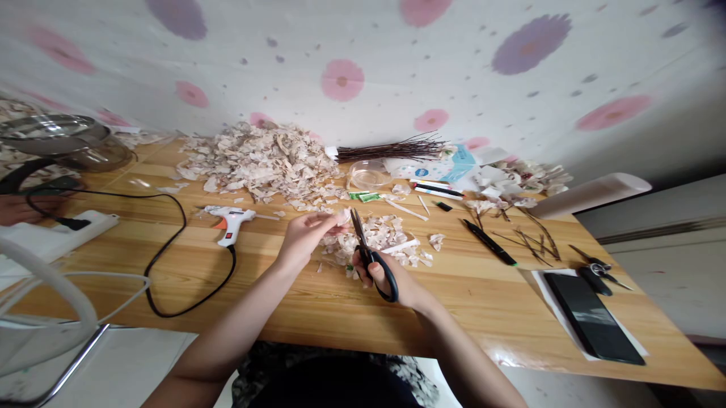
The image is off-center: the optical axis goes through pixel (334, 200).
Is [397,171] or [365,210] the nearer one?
[365,210]

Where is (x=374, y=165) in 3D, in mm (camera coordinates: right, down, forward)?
(118, -137, 530)

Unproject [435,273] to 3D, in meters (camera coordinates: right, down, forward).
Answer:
(0.199, 0.191, 0.352)

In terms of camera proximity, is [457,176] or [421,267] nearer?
[421,267]

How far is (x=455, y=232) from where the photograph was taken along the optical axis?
42.0 centimetres

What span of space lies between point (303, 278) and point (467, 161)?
52.7 cm

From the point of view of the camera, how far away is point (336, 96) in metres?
0.42

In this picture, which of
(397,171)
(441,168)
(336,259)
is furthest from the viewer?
(397,171)

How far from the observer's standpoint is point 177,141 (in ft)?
1.85

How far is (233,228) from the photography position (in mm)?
367

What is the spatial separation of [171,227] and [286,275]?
1.065ft

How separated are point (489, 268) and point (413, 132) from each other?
457 mm

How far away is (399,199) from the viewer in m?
0.47

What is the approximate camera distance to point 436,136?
46.3 centimetres

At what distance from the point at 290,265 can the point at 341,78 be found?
48.7cm

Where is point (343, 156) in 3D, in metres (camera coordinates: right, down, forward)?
(0.030, -0.185, 0.559)

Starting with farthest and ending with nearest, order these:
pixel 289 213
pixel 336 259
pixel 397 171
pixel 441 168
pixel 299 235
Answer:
pixel 397 171 > pixel 441 168 > pixel 289 213 > pixel 336 259 > pixel 299 235

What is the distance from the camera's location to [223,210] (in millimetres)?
385

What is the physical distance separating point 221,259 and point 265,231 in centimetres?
10.0

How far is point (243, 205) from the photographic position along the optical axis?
422 mm

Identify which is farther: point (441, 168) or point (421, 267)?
point (441, 168)

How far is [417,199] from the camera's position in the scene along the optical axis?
47.6 cm

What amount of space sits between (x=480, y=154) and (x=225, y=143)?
657mm
